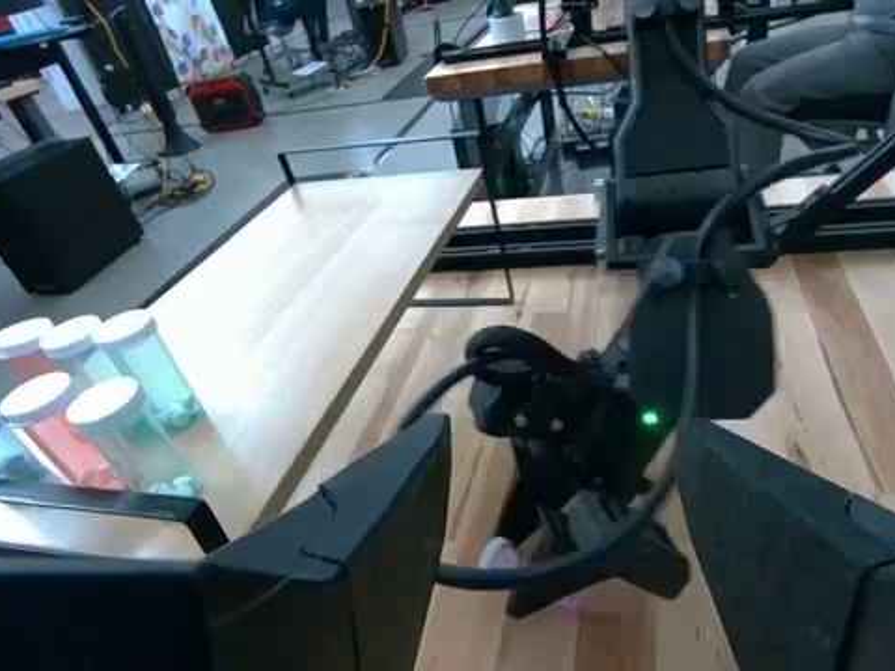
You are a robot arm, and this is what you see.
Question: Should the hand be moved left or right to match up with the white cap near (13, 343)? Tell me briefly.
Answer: It's left for the white cap near (13, 343).

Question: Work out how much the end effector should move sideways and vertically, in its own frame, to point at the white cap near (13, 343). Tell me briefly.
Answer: You'd move 248 mm left and 42 mm down.

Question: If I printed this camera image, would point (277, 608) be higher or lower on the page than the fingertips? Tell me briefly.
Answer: In the camera image, point (277, 608) appears lower than the fingertips.

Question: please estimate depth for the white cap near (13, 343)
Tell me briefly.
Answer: The white cap near (13, 343) sits about 280 mm away.

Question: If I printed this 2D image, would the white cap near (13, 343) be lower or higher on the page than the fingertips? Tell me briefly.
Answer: In the 2D image, the white cap near (13, 343) appears higher than the fingertips.

